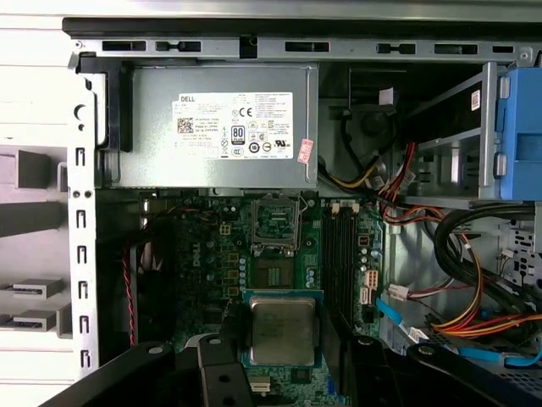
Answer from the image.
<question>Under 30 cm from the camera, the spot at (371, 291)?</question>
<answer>No</answer>
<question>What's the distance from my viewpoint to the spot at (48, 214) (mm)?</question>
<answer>~356 mm</answer>
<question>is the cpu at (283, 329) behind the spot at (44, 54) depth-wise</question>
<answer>No</answer>
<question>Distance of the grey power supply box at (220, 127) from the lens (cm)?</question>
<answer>~21.6 cm</answer>
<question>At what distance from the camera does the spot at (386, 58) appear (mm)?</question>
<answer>~206 mm</answer>
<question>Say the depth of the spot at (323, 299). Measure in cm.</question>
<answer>~15.6 cm</answer>
